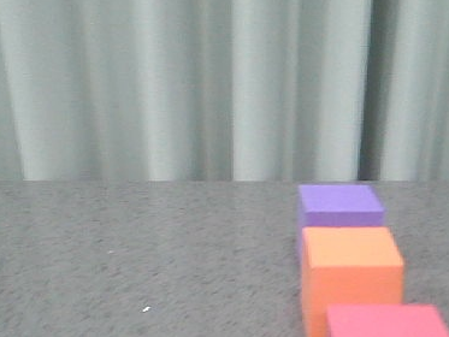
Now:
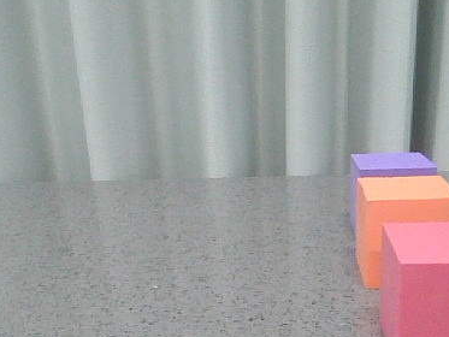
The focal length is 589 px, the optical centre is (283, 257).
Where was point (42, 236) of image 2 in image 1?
out of view
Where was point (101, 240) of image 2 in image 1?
[34, 270]
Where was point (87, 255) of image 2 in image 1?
[18, 293]
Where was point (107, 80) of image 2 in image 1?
[40, 75]
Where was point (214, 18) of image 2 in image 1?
[157, 15]
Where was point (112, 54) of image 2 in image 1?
[45, 47]
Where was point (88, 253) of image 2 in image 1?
[19, 290]
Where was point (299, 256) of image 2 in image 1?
[243, 299]
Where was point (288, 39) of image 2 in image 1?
[236, 40]
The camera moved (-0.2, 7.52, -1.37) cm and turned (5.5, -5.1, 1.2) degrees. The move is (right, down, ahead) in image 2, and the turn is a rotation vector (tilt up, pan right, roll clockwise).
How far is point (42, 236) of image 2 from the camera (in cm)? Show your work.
In image 1: out of view, so can't triangulate
Depth by eye ≈ 51.7 cm
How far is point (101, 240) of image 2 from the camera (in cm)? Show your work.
In image 1: (34, 270)
Lens distortion: small
Without the rotation = (34, 270) rotated by (-5.5, 5.1, -1.2) degrees = (93, 330)
Shift in y = 330 - 240 = 90 px
Pixels from centre = 330 - 257 = 73 px
Depth = (focal length * move down - pixels from centre * move ahead) / shift = (589 * 7.52 - 73 * (-1.37)) / 90 = (4429.28 - (-100.01)) / 90 = 4529.29 / 90 = 50.3 cm
